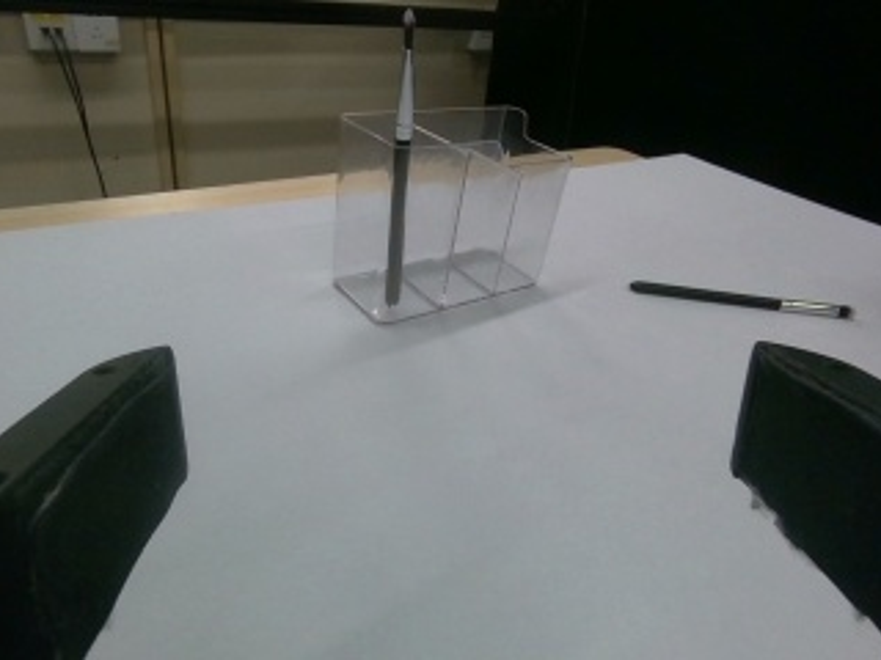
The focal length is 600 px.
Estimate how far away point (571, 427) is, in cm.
27.9
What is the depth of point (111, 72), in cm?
128.7
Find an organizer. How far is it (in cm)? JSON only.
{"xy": [485, 174], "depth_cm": 31.4}
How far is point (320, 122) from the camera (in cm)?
165.6
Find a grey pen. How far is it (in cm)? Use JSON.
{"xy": [406, 116], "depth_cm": 27.1}
